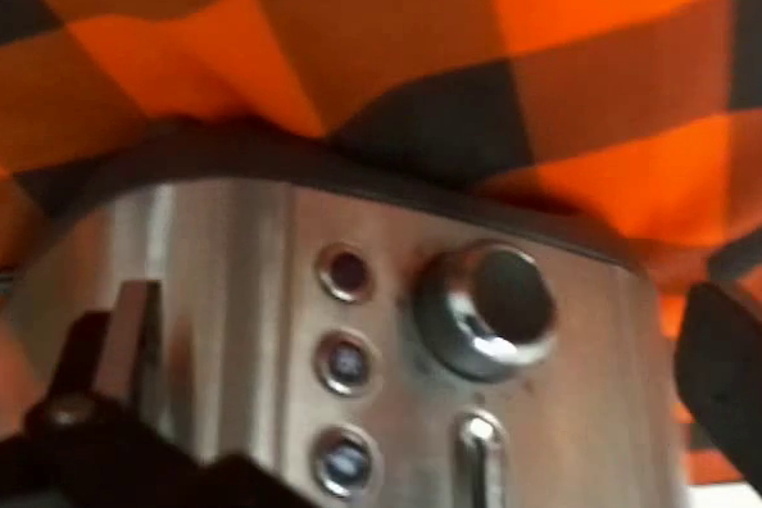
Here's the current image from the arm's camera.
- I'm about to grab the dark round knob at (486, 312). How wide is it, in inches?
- roughly 1.0 inches
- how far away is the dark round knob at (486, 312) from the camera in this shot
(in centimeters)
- 16.7 centimeters from the camera.
